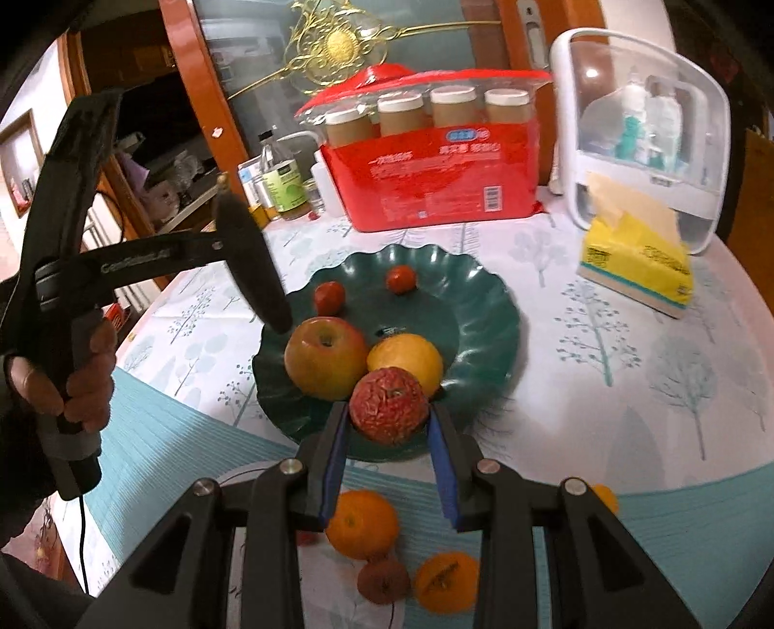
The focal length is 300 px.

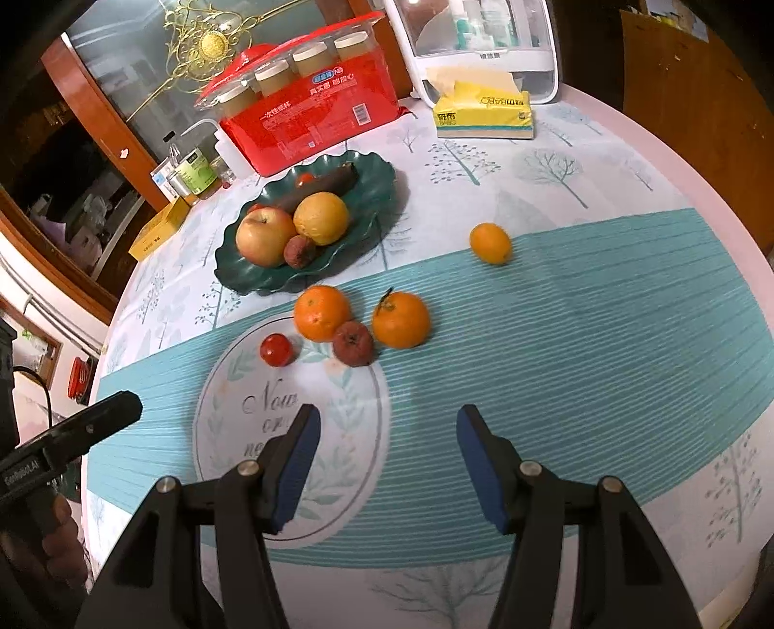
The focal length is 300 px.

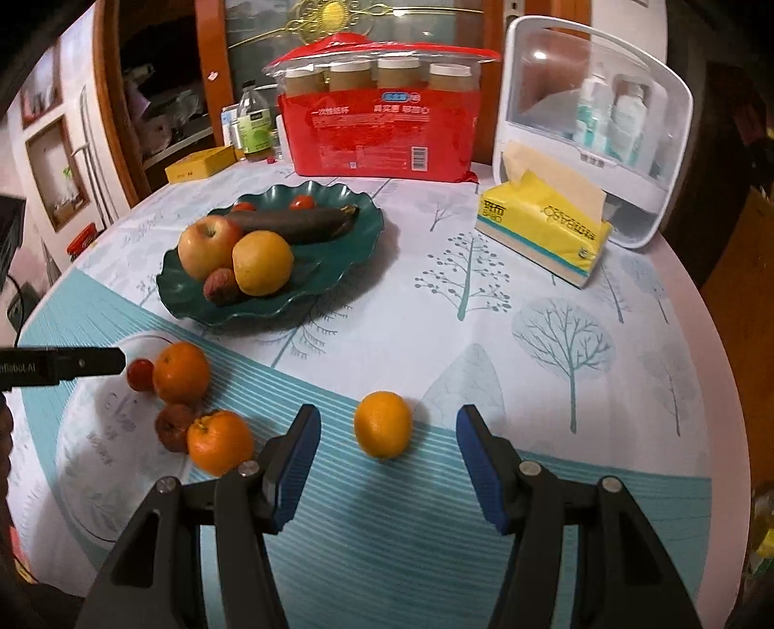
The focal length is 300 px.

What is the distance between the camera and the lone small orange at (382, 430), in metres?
Depth: 0.140 metres.
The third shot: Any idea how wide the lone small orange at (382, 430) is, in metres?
Looks like 0.031 metres.
